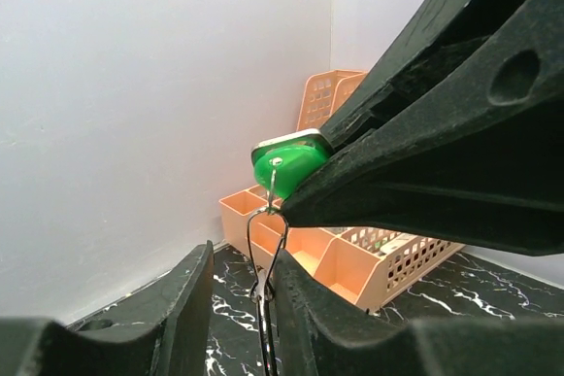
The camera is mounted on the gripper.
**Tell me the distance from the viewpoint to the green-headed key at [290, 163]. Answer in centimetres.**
The green-headed key at [290, 163] sits about 11.2 cm away.

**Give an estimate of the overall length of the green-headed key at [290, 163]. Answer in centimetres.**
I'd say 2.4 cm.

